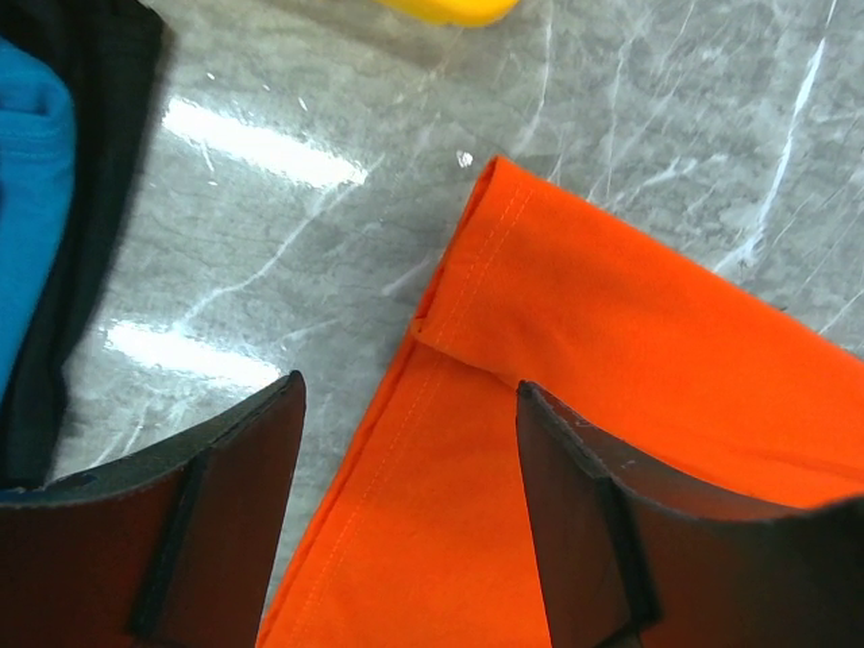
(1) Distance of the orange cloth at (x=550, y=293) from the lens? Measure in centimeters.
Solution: Estimated at 23.5 centimeters.
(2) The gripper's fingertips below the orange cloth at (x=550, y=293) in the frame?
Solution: Yes.
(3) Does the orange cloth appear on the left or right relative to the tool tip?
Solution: I'm going with right.
